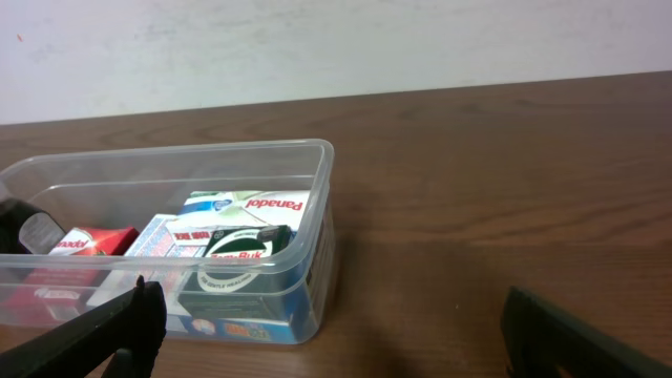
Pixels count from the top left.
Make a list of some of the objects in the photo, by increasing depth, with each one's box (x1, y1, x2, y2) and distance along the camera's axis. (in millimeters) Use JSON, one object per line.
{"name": "red medicine box", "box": [2, 227, 138, 327], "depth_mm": 258}
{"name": "black bottle", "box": [0, 198, 65, 254], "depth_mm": 298}
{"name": "clear plastic container", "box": [0, 140, 334, 343], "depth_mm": 340}

